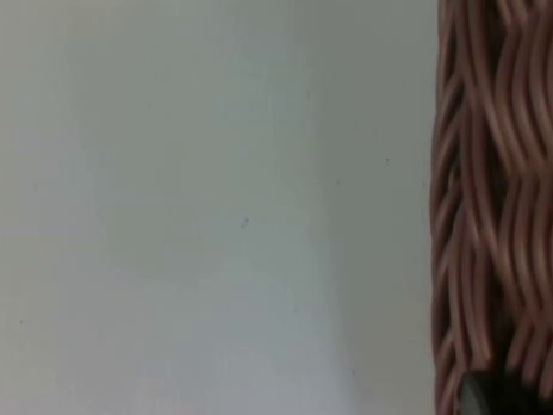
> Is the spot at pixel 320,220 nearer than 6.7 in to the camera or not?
No
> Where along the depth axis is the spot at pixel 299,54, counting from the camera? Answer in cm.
26.9
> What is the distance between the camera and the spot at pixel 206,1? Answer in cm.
25.5
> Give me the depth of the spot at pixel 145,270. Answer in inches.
9.4
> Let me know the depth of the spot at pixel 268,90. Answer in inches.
10.4
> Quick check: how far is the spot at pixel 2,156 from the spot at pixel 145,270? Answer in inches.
2.2
